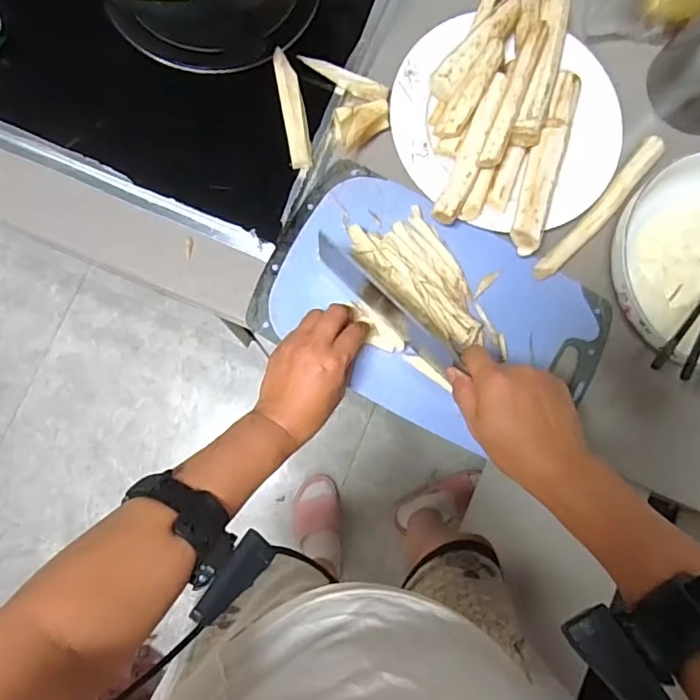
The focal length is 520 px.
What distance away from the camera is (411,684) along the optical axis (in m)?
0.310

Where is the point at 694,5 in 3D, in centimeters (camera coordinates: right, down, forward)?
(36.3, -36.2, 54.4)

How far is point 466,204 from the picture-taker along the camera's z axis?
0.519m

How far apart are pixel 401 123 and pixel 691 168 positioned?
29.1cm

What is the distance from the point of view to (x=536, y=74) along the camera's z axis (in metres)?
0.513

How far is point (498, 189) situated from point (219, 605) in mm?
450

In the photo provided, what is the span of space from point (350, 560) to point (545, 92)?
1094 mm

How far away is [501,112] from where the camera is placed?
497 mm

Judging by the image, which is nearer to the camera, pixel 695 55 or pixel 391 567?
pixel 695 55

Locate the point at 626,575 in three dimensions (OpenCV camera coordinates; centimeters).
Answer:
(17.7, 14.5, 32.8)

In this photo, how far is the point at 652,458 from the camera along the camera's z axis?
1.932ft

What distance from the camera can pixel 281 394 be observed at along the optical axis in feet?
1.464

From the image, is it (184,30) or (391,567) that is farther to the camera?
(391,567)

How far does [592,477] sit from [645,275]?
0.294 metres

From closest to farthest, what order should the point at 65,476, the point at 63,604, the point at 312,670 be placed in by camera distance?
the point at 63,604 → the point at 312,670 → the point at 65,476

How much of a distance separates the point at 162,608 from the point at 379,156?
1.493 feet

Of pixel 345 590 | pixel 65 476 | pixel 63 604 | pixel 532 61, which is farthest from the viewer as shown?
pixel 65 476

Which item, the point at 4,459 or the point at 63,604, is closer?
the point at 63,604

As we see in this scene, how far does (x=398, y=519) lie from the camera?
1214mm

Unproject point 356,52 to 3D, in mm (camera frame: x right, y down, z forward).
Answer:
(8, -325, 568)

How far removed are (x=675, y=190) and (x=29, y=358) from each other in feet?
4.336

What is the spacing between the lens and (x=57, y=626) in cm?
28.2

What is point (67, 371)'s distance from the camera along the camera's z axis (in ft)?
4.102
